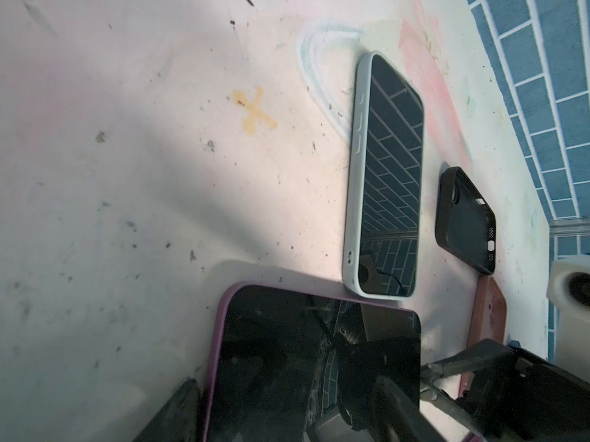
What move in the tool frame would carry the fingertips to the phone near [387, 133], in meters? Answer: It's 0.071 m to the right, 0.073 m up and 0.121 m forward.
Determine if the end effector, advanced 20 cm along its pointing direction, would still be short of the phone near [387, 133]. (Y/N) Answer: N
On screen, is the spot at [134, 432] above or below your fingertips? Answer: The spot at [134, 432] appears below the fingertips in the camera image.
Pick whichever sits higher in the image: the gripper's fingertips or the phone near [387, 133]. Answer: In the image, the phone near [387, 133] appears higher than the gripper's fingertips.
